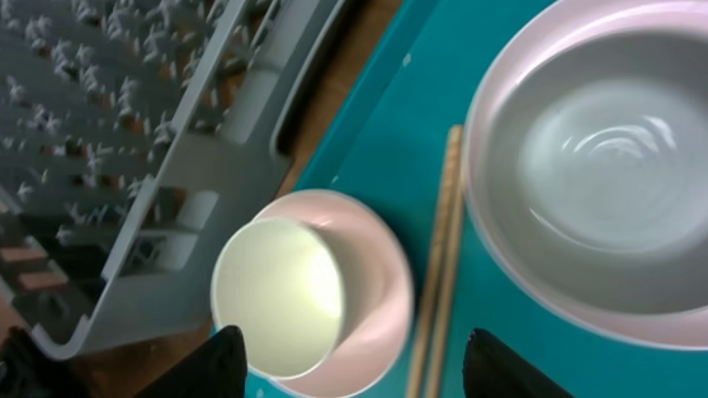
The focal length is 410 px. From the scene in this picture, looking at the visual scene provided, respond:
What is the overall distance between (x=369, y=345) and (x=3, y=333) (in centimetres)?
43.1

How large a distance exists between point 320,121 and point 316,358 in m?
0.17

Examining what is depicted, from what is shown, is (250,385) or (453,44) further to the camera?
(250,385)

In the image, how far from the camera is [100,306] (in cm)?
23.6

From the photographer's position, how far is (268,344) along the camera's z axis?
20.9 centimetres

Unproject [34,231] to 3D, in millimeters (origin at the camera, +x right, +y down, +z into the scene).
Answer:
(-249, 25, 317)

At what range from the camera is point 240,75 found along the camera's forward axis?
9.52 inches

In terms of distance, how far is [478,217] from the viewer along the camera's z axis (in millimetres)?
222

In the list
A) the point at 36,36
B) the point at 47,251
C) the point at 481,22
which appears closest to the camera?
the point at 481,22

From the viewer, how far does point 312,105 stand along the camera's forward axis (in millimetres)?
299

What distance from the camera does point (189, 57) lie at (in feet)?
1.14

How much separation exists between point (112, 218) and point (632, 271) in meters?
0.38

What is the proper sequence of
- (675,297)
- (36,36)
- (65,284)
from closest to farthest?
(675,297) < (65,284) < (36,36)

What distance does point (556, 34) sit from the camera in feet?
0.75

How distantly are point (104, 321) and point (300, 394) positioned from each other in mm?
125

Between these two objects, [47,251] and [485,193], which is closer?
[485,193]

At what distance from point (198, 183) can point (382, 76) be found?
136 millimetres

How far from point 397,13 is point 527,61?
87 millimetres

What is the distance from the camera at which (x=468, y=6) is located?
259mm

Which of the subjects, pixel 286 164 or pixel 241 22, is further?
pixel 286 164

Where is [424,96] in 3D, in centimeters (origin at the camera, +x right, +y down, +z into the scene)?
(4.6, -6.6, 26.7)

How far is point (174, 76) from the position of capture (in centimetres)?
34.5

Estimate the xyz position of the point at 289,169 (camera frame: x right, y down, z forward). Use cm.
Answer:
(-4.7, -2.2, 30.5)
